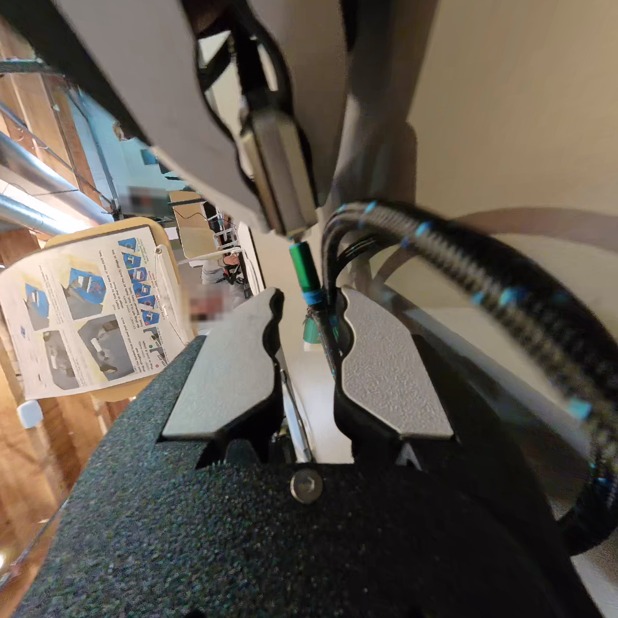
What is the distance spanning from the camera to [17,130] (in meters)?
3.895

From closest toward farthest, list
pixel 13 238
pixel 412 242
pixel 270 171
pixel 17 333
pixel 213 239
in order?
pixel 412 242
pixel 270 171
pixel 17 333
pixel 213 239
pixel 13 238

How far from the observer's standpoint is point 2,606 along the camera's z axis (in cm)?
229.6

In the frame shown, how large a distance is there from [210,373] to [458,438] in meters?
0.068

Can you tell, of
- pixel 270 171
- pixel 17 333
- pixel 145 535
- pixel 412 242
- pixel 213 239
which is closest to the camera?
pixel 145 535

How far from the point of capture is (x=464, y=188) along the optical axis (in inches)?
3.09

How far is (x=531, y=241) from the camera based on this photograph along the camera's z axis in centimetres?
6.6

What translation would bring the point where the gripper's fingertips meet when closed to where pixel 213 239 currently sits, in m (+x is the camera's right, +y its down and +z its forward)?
(-0.684, -0.489, 1.711)

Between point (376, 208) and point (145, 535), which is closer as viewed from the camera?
point (145, 535)

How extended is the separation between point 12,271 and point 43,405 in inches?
169.56

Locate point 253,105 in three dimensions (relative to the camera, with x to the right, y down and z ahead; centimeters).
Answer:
(-2.1, -7.6, 9.7)

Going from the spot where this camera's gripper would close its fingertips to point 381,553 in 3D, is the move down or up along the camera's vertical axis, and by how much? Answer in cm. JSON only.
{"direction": "down", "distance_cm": 4.9}

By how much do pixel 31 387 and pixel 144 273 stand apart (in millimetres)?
395

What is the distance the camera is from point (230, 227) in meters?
2.129

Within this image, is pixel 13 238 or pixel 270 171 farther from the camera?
pixel 13 238

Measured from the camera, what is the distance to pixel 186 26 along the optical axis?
69mm

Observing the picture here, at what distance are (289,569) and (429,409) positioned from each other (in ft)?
0.153

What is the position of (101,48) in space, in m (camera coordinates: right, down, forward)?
(-0.053, -0.067, 0.067)

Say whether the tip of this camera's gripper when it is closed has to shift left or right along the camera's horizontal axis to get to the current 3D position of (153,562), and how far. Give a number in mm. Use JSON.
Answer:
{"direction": "left", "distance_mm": 24}

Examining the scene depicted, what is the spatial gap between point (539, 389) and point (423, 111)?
0.093 metres

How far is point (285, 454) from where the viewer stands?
3.806 m

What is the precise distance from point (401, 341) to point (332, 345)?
0.185ft

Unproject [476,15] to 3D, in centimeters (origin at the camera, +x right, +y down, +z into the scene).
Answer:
(4.1, -7.3, 6.4)

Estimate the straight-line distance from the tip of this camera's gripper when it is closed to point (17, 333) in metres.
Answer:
0.762

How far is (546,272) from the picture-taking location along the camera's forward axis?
6.0cm

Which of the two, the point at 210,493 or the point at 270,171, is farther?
the point at 270,171

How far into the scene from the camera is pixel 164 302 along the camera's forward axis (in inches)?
20.30
